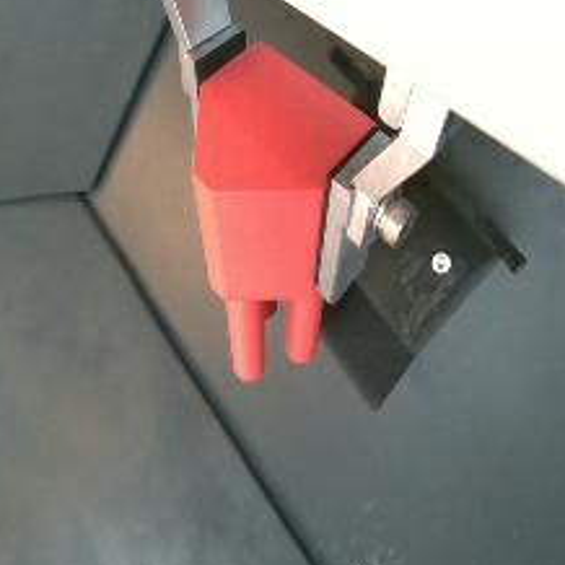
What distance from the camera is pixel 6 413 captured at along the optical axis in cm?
31.4

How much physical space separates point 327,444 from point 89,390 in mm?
200

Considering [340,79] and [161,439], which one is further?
[161,439]

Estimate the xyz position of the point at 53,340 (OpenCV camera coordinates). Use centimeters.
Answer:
(-19.9, 3.8, 33.7)

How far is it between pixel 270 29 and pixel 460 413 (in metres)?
0.241

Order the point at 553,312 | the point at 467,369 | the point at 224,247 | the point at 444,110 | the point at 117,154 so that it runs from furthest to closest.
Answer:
the point at 117,154
the point at 467,369
the point at 553,312
the point at 224,247
the point at 444,110

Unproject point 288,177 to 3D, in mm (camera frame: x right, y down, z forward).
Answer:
(2, -21, 110)

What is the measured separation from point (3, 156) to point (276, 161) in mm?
347

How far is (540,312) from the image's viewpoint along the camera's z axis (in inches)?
9.81

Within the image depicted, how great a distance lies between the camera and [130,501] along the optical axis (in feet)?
1.015

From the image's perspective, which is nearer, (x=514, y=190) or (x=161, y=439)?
(x=514, y=190)

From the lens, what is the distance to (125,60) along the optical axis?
13.03 inches

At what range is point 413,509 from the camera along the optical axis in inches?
11.46

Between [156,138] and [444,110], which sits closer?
[444,110]

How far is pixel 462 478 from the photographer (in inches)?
10.87

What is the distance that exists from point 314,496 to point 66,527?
19.4 cm

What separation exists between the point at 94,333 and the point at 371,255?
24.0 cm

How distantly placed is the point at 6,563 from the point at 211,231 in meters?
0.297

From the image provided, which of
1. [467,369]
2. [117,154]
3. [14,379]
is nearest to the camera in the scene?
[467,369]

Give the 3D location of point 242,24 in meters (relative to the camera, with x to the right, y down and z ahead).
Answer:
(-0.031, -0.146, 0.305)

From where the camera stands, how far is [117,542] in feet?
0.982

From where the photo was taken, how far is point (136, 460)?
0.319m

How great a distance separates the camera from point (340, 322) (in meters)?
0.270
